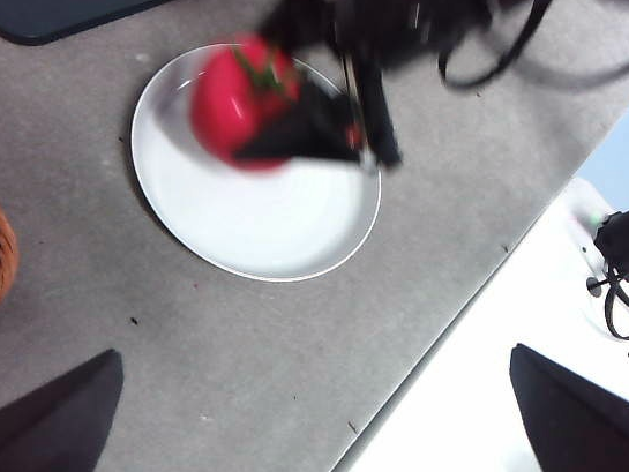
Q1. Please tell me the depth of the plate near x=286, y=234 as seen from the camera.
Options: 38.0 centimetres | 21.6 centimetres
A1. 38.0 centimetres

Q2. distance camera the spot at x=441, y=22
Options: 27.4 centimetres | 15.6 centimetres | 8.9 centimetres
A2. 27.4 centimetres

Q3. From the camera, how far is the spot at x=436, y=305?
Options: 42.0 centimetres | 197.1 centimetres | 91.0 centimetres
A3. 42.0 centimetres

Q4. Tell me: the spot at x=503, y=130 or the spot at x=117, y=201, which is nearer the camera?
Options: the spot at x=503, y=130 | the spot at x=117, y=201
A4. the spot at x=117, y=201

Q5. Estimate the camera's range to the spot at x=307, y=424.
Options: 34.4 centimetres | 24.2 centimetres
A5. 34.4 centimetres

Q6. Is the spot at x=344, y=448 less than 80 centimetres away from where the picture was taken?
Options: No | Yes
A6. Yes

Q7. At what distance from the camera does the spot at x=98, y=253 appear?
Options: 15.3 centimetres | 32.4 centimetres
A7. 32.4 centimetres

